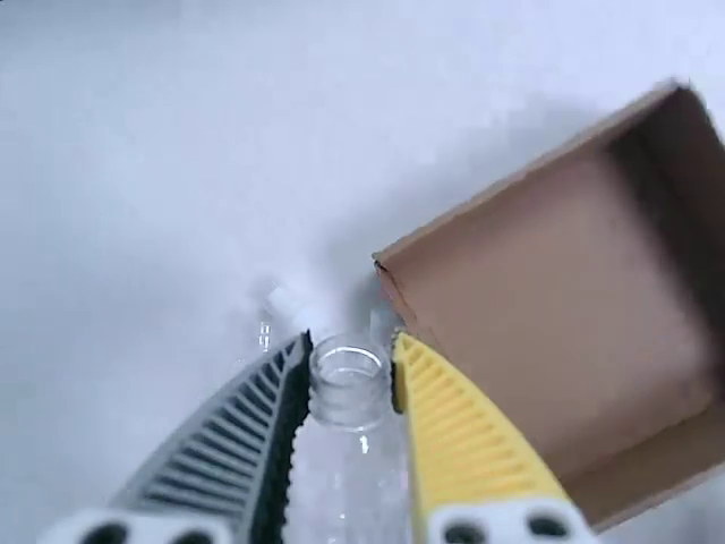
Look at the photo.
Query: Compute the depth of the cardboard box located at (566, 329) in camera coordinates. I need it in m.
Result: 0.286 metres.
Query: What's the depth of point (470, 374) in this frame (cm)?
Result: 28.9 centimetres.
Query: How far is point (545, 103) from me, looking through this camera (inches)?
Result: 11.0 inches.
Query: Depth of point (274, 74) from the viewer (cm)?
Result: 30.4 centimetres.
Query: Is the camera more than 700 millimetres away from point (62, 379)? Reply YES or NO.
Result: NO.
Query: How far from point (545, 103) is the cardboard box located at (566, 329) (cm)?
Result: 12.5 centimetres.
